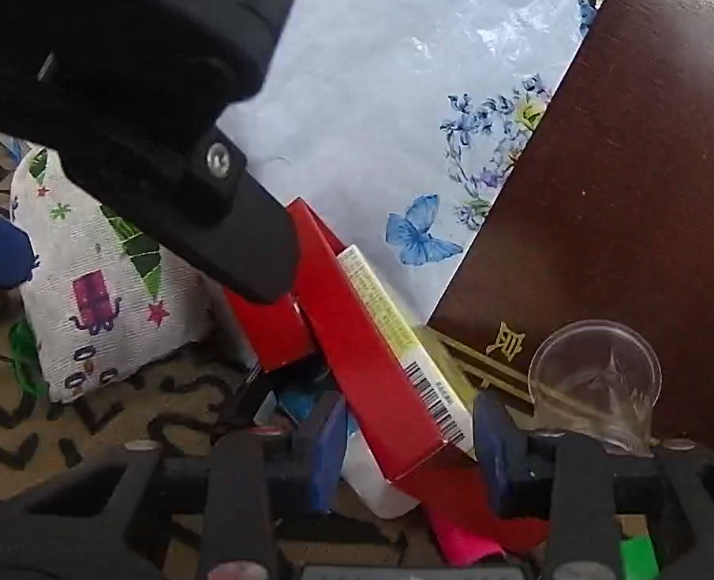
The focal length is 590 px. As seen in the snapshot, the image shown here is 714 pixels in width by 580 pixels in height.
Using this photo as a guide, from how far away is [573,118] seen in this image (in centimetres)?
24.4

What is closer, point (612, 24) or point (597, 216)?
point (612, 24)

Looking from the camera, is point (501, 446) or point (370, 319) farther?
point (370, 319)

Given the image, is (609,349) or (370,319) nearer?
(370,319)

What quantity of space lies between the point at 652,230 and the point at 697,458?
193 mm

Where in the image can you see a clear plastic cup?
(597, 378)

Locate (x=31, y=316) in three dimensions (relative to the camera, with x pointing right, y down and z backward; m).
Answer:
(-0.123, 0.011, -0.197)

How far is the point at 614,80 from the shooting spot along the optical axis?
0.762 feet

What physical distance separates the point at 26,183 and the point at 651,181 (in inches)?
10.87

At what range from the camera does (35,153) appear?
0.769 feet

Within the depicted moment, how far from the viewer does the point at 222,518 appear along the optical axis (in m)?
0.071

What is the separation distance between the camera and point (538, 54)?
0.781ft

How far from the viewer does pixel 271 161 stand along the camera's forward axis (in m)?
0.304

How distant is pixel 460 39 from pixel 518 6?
0.102 ft

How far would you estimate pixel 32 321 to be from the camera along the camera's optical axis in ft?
0.646

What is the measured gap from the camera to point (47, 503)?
0.238ft

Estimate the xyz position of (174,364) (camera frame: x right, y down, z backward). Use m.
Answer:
(-0.076, 0.031, -0.235)

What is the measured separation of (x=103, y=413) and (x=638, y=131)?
0.823 ft
